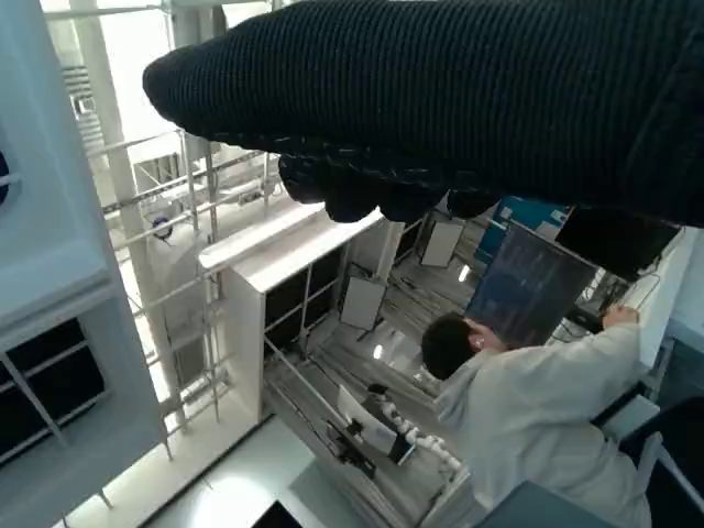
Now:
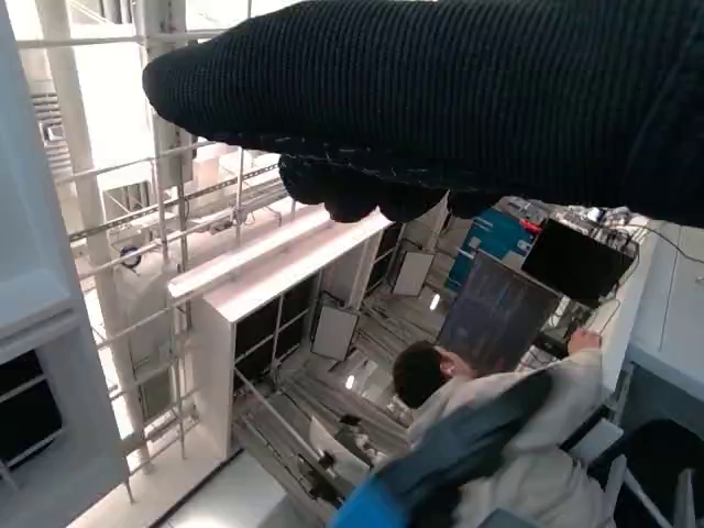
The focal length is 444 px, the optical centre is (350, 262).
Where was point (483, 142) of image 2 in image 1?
on the gripper
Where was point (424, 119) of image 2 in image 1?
on the gripper
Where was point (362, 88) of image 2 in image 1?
on the gripper
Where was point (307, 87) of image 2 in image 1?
on the gripper
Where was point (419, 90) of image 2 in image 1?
on the gripper
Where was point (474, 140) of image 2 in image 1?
on the gripper
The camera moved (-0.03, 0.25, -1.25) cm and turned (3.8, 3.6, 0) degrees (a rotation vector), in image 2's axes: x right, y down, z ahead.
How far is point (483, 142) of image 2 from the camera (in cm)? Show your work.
Same point in image 1: it moves with the camera, so can't triangulate
Estimated depth ≈ 6.1 cm
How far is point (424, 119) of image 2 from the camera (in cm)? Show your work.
Same point in image 1: it moves with the camera, so can't triangulate
Estimated depth ≈ 6.3 cm
